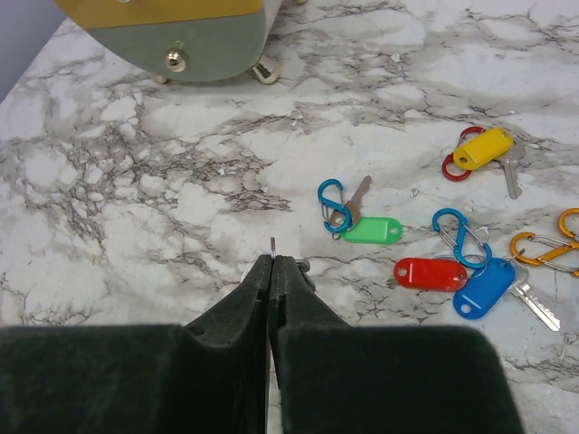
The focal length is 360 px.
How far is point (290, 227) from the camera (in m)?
0.306
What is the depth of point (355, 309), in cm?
26.1
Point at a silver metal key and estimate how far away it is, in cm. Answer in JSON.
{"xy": [509, 160], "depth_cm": 27.0}
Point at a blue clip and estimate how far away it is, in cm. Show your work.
Pixel: (457, 244)
Edges: (438, 210), (484, 266)
Span in pixels = sqrt((484 - 438)^2 + (266 - 210)^2) = 72 px
True span ≈ 5.1 cm
Distance = focal length * true span / span in pixels = 360 * 5.1 / 72 = 25.5 cm
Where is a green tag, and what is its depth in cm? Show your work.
Pixel: (373, 230)
Edges: (351, 229), (402, 231)
Span in pixels = sqrt((402 - 351)^2 + (231 - 229)^2) = 51 px
True span ≈ 3.9 cm
Distance = focal length * true span / span in pixels = 360 * 3.9 / 51 = 27.5 cm
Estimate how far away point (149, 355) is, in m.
0.032
